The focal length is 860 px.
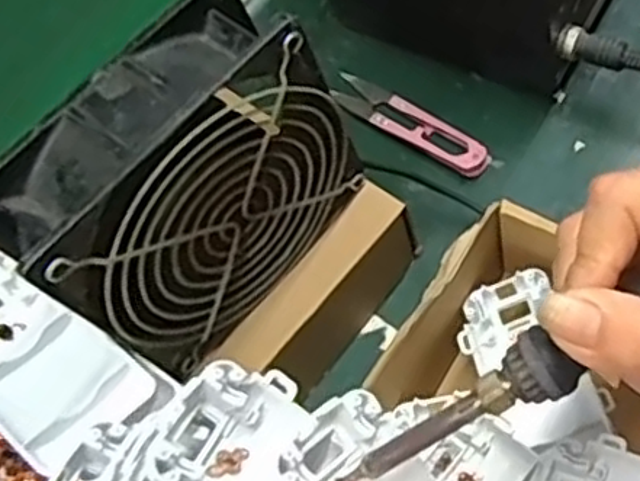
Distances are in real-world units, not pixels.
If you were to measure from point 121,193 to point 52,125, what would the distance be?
0.03 meters

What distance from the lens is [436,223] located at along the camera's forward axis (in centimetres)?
45.4

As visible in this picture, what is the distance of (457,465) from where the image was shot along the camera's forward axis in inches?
13.60

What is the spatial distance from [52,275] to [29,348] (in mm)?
76

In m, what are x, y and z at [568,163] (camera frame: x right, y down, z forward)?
(0.133, -0.041, 0.447)

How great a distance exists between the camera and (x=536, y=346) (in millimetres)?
251

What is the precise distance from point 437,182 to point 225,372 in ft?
0.71

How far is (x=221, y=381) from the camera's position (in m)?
0.28

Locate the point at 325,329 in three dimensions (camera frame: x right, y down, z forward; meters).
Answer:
(0.005, 0.042, 0.428)

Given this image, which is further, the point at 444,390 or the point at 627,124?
the point at 627,124

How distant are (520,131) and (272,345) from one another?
0.18 metres

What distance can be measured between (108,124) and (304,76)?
0.07 metres

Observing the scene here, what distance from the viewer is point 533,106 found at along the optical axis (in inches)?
18.49

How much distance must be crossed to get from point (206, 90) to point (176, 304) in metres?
0.09

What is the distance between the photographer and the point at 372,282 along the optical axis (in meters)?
0.43

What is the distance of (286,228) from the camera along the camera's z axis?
0.37m

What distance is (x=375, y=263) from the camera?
16.87 inches

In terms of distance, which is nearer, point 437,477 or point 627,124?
point 437,477

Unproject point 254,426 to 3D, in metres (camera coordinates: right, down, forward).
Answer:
(-0.018, 0.058, 0.287)

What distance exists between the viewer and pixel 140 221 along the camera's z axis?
1.006ft
